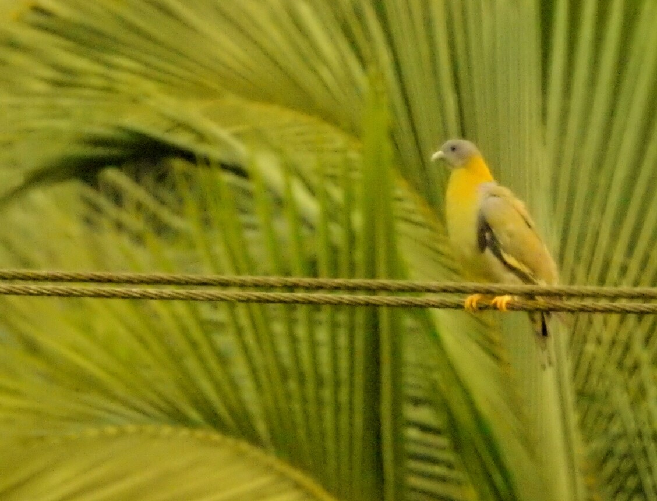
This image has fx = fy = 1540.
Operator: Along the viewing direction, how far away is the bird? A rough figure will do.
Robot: Close to 1.9 m.
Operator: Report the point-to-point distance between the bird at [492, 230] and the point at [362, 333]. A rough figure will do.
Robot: Approximately 0.4 m.
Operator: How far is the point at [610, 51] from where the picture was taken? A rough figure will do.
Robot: Close to 1.8 m.
